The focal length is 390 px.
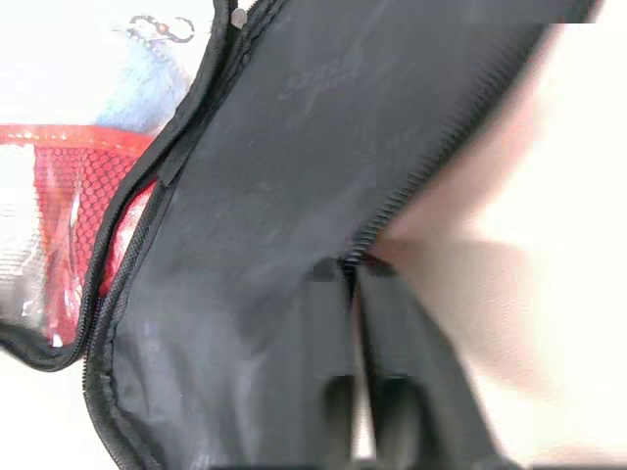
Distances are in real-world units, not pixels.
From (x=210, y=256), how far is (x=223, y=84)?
0.232 feet

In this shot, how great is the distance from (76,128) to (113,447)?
0.434ft

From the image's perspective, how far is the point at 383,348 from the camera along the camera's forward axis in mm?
67

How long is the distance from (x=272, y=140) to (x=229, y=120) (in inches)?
0.96

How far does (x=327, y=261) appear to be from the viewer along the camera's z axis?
84 mm

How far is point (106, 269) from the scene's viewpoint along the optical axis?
0.161 m

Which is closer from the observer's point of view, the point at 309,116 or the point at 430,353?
the point at 430,353

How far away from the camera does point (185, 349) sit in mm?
129

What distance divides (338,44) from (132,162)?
0.097 metres

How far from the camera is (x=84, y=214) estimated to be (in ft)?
0.548

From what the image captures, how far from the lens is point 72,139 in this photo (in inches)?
6.63

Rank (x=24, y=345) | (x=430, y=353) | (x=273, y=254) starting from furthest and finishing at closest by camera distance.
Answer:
(x=24, y=345) > (x=273, y=254) > (x=430, y=353)

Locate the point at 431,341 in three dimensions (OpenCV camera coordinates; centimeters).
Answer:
(2.1, 1.8, 6.7)

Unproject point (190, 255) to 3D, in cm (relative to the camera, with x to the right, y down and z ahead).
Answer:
(-4.3, 0.7, 14.1)

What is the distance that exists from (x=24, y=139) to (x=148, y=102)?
67 millimetres

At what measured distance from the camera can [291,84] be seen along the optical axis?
0.138 m

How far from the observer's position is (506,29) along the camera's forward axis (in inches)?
4.24

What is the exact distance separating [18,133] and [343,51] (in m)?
0.161

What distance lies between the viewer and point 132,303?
0.497 feet

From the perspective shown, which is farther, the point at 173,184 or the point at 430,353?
the point at 173,184

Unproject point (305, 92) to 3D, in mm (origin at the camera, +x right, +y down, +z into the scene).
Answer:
(-1, -49, 133)

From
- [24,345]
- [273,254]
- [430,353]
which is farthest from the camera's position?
[24,345]

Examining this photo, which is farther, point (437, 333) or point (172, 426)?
point (172, 426)
